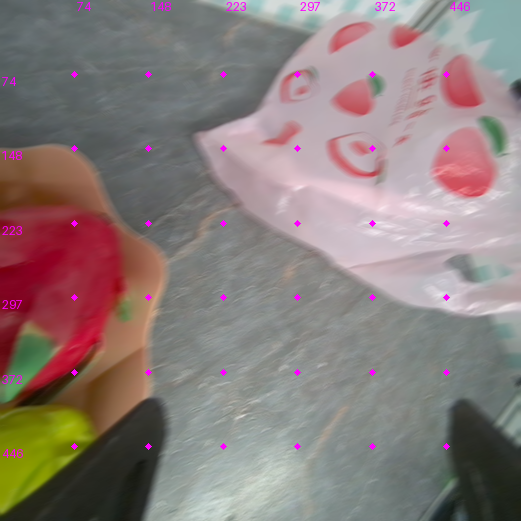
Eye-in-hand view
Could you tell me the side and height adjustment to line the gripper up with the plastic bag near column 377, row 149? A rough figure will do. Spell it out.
right: seven centimetres and up: five centimetres
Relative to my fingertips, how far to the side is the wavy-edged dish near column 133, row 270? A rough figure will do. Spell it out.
left: thirteen centimetres
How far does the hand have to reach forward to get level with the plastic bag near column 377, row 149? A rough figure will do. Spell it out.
twenty-one centimetres
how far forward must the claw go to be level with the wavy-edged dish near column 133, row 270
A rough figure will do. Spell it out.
fourteen centimetres
